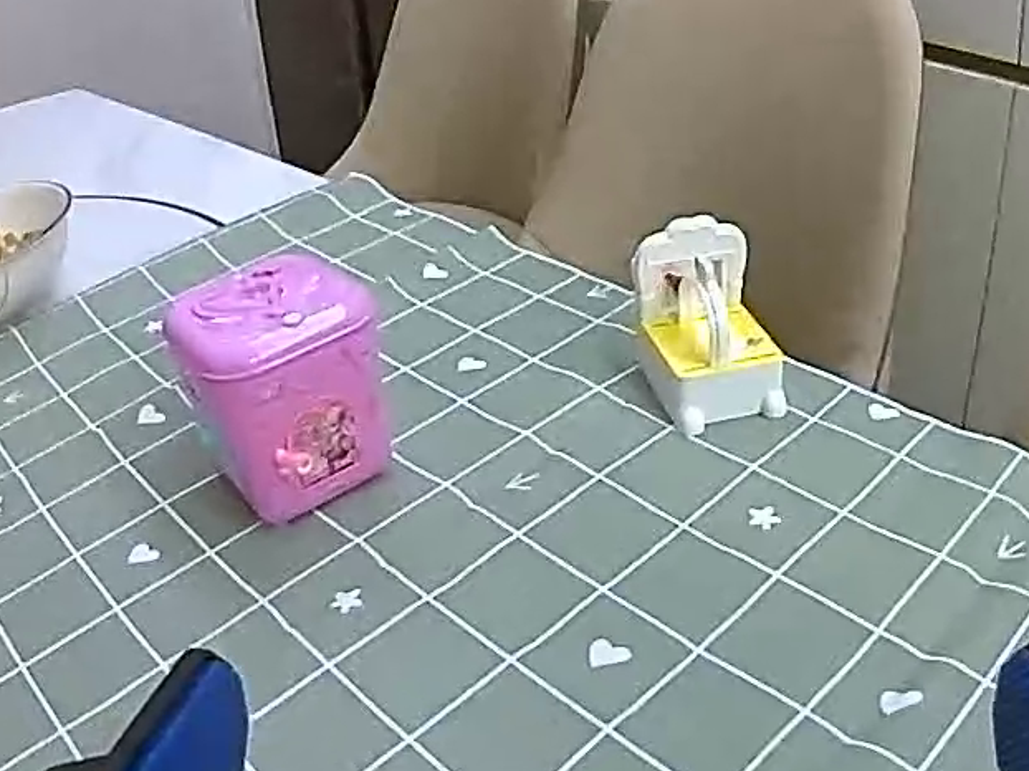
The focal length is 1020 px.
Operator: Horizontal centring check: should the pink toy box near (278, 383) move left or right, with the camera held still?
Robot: Right.
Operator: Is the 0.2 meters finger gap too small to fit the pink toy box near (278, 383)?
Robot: Nope.
